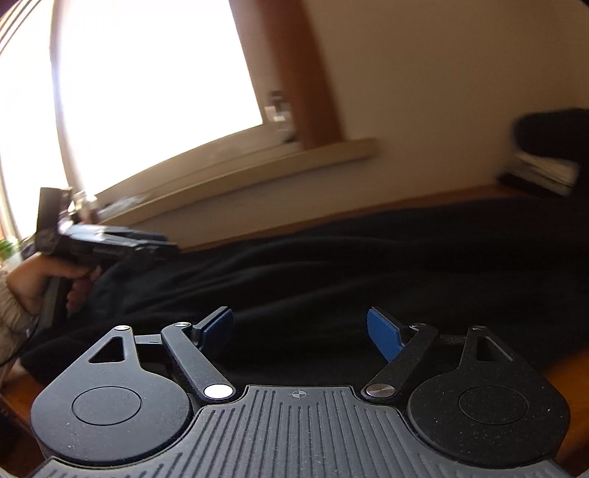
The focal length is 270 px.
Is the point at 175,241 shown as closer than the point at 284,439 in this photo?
No

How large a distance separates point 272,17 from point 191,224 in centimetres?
41.8

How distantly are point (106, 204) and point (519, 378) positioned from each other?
32.44 inches

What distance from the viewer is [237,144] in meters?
0.547

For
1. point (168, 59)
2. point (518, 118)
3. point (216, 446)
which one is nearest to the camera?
point (216, 446)

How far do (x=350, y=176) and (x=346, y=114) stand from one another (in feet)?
0.349

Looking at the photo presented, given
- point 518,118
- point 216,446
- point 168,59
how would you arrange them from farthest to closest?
point 168,59 → point 518,118 → point 216,446

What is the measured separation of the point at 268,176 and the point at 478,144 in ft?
1.255

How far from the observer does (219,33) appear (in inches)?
18.68

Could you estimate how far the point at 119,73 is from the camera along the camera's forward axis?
0.509 metres

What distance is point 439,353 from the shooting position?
0.075 m

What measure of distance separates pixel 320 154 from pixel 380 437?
0.411 m

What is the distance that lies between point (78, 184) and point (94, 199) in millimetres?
210

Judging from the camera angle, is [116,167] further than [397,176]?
Yes

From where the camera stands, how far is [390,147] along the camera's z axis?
42.8 centimetres

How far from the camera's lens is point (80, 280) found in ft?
0.796

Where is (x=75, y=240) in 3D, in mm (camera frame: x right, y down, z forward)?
(-237, -6, 221)

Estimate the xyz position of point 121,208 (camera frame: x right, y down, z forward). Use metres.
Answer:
(-0.416, -0.089, 0.545)

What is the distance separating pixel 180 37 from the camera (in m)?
0.478

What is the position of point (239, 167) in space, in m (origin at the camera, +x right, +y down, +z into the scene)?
(-0.128, -0.167, 0.562)

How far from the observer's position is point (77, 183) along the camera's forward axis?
0.601m

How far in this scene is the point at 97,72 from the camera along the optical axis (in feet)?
1.646

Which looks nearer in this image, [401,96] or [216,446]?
[216,446]
